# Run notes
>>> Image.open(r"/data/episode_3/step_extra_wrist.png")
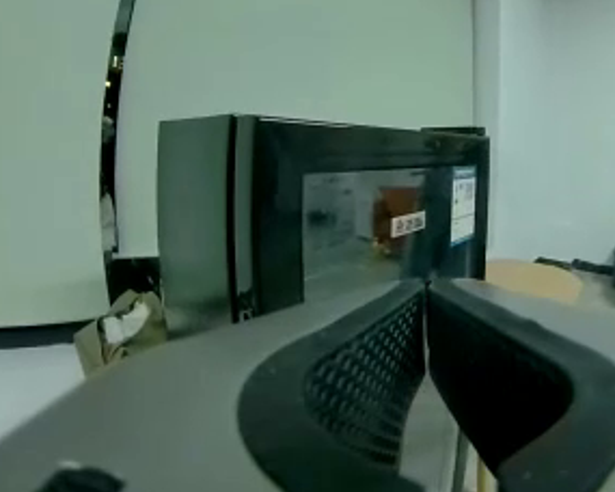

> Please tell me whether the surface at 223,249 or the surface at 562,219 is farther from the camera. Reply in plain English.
Between the surface at 223,249 and the surface at 562,219, the greater distance from the camera belongs to the surface at 562,219.
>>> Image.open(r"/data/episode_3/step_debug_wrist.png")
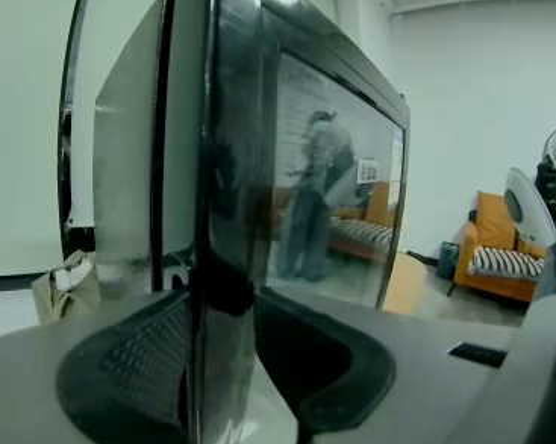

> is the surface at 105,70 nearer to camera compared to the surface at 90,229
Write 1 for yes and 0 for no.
1
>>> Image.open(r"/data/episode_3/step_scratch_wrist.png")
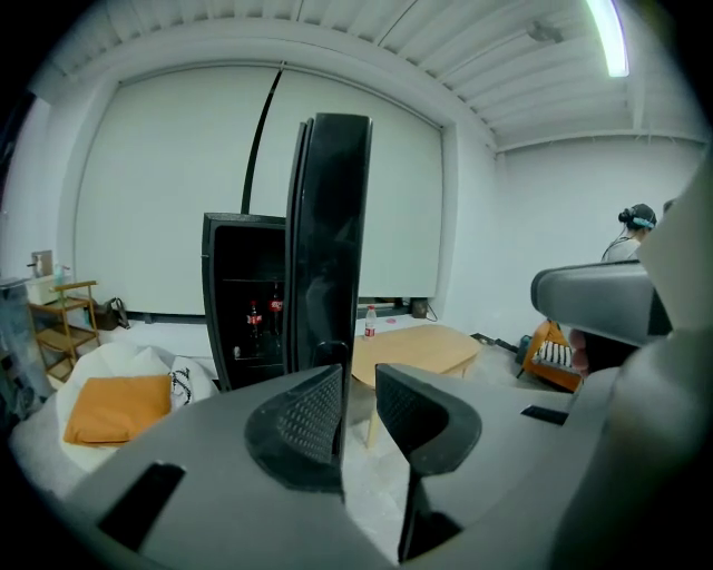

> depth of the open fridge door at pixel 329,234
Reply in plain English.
The scene depth at the open fridge door at pixel 329,234 is 10.1 centimetres.
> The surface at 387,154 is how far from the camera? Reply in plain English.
From the viewpoint of this photo, the surface at 387,154 is 121.0 centimetres away.
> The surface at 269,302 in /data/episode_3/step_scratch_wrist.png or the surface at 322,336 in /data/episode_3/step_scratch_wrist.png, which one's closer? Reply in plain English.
Of the surface at 322,336 in /data/episode_3/step_scratch_wrist.png and the surface at 269,302 in /data/episode_3/step_scratch_wrist.png, the shallower in depth is the surface at 322,336 in /data/episode_3/step_scratch_wrist.png.
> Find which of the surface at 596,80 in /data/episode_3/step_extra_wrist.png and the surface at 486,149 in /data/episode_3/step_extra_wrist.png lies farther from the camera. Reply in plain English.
Of the surface at 596,80 in /data/episode_3/step_extra_wrist.png and the surface at 486,149 in /data/episode_3/step_extra_wrist.png, the one sitting further away is the surface at 596,80 in /data/episode_3/step_extra_wrist.png.
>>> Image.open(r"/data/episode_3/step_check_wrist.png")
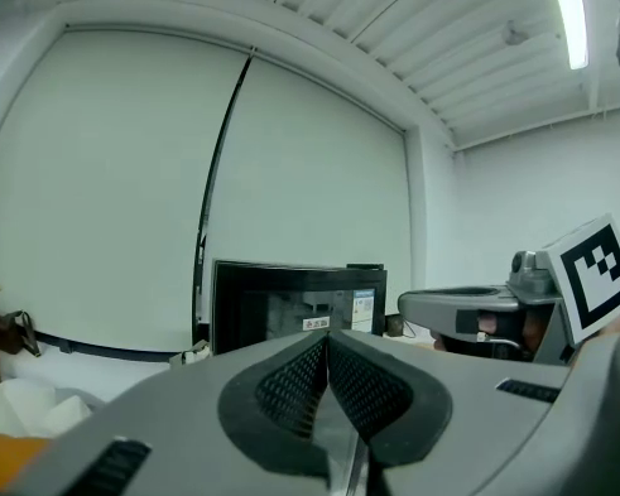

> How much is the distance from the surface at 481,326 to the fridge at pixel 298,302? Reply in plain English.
The estimated distance from the fridge at pixel 298,302 to the surface at 481,326 is 27.1 centimetres.
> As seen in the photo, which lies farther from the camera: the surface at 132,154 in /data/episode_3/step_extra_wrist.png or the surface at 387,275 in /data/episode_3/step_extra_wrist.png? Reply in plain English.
Between the surface at 132,154 in /data/episode_3/step_extra_wrist.png and the surface at 387,275 in /data/episode_3/step_extra_wrist.png, the object deeper in the scene is the surface at 132,154 in /data/episode_3/step_extra_wrist.png.
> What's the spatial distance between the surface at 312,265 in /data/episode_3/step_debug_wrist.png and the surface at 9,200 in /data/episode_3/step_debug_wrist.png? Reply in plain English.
The surface at 9,200 in /data/episode_3/step_debug_wrist.png lies at a distance from the surface at 312,265 in /data/episode_3/step_debug_wrist.png of about 90.2 centimetres.
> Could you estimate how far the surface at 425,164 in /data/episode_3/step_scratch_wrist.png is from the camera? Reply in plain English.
The surface at 425,164 in /data/episode_3/step_scratch_wrist.png appears at a camera distance of 136.7 centimetres.
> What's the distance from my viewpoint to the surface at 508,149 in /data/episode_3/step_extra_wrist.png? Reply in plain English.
The surface at 508,149 in /data/episode_3/step_extra_wrist.png has a depth from the camera of 158.0 centimetres.
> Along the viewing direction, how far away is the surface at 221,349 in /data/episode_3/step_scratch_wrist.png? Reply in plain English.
Along the camera's viewing axis, the surface at 221,349 in /data/episode_3/step_scratch_wrist.png is 36.7 centimetres out.
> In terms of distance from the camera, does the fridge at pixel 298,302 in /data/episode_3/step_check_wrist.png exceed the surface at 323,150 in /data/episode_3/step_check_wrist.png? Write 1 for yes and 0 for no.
0
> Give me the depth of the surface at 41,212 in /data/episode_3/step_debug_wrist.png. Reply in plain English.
The surface at 41,212 in /data/episode_3/step_debug_wrist.png has a depth from the camera of 51.4 centimetres.
